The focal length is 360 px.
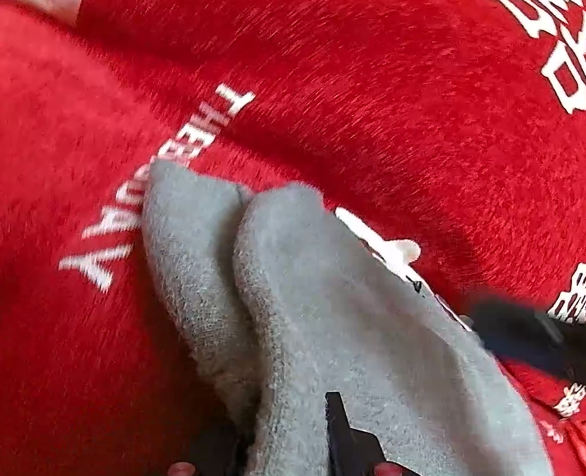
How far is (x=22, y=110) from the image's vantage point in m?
0.165

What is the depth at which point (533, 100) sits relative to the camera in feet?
1.048

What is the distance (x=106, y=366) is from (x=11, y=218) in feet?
0.282

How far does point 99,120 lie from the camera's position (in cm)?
22.8

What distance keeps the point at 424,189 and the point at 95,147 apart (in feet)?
0.923

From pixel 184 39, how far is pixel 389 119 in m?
0.190

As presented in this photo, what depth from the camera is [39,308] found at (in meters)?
0.118

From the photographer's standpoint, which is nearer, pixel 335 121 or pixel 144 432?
pixel 144 432

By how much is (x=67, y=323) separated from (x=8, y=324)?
26 mm

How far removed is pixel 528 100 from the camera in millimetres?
318

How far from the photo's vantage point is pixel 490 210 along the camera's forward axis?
1.139ft

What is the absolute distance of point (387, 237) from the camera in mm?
398

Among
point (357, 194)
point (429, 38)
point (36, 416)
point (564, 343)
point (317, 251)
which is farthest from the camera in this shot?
point (357, 194)

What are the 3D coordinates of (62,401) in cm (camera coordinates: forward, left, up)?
(9.6, 8.0, -5.2)

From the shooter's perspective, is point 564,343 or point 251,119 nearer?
point 564,343

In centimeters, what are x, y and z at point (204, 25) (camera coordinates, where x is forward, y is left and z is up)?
(25.7, 7.0, 18.1)

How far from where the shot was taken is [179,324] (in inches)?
5.15

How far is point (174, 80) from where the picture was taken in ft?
0.977

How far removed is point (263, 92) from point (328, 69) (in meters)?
0.060

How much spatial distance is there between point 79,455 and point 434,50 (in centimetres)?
37.1

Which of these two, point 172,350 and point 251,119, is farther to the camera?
point 251,119

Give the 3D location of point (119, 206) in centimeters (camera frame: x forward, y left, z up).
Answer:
(19.3, 10.0, 2.2)

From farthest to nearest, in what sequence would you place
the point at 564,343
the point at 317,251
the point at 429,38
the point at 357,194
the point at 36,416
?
the point at 357,194, the point at 429,38, the point at 317,251, the point at 564,343, the point at 36,416
